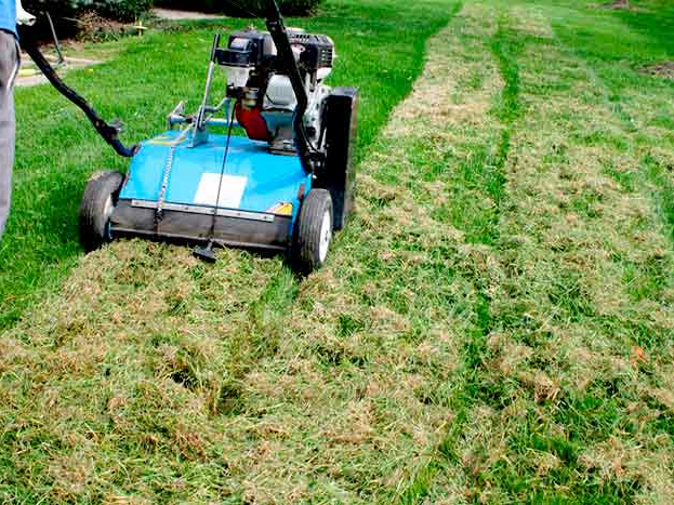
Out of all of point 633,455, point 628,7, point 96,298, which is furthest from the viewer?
point 628,7

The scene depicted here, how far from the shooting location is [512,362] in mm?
3166

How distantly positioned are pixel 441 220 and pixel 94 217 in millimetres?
2203

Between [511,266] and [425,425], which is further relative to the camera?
[511,266]

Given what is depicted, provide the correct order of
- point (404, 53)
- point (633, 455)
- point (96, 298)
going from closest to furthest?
point (633, 455) < point (96, 298) < point (404, 53)

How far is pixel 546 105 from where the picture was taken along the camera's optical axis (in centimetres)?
858

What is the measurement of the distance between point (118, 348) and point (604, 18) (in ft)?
77.7

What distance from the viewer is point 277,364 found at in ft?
9.98

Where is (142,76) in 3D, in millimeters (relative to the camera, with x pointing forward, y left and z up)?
(8540, 2295, 2078)

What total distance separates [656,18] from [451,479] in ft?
82.1

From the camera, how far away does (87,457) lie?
235 centimetres

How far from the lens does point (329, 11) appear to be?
63.9 ft

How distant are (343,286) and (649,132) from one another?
17.4 feet

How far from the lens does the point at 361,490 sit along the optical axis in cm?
238

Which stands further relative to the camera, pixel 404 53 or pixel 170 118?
pixel 404 53

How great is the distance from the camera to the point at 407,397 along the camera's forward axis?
9.39 feet

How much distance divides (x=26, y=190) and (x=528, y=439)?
11.4 ft

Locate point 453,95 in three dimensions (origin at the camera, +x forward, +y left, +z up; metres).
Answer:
(8.87, -1.42, 1.91)

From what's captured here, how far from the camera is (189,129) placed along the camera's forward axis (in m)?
4.38

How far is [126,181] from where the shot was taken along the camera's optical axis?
12.8 ft

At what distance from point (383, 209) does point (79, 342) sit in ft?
7.87

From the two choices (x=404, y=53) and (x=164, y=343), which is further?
(x=404, y=53)

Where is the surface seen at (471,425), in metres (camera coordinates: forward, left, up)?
(2.77, -0.51, -0.66)
